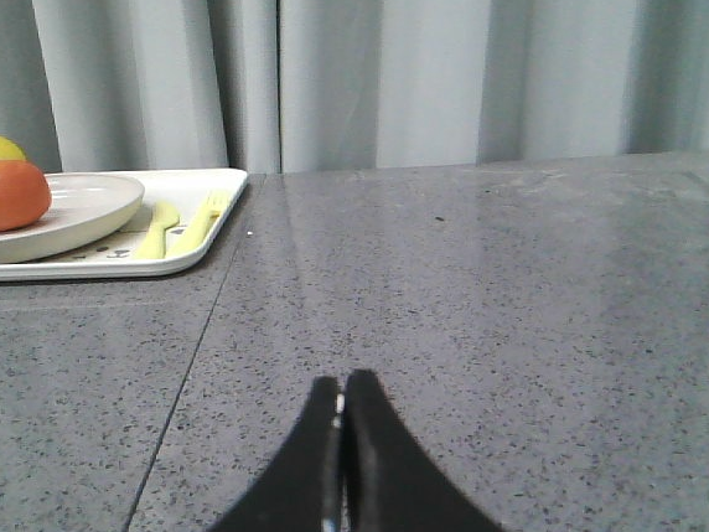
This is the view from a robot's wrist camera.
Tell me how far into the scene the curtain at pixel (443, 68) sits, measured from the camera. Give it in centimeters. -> Depth: 68cm.
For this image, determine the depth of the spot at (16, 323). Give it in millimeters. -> I'd estimate 373mm.
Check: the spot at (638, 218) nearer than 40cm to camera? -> no
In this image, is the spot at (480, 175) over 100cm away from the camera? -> no
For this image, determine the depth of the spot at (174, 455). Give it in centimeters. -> The depth is 26cm.
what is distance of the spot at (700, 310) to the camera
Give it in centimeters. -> Around 36cm.
